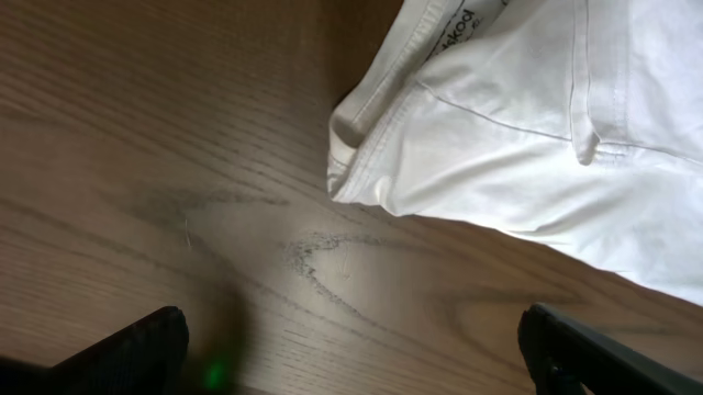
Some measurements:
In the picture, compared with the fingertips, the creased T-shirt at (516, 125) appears higher.
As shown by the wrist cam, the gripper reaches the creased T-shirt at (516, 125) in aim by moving up.
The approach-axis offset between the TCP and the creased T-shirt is 0.119 metres.
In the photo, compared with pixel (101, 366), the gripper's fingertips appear higher.
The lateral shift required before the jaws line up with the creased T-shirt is 0.088 metres to the right.
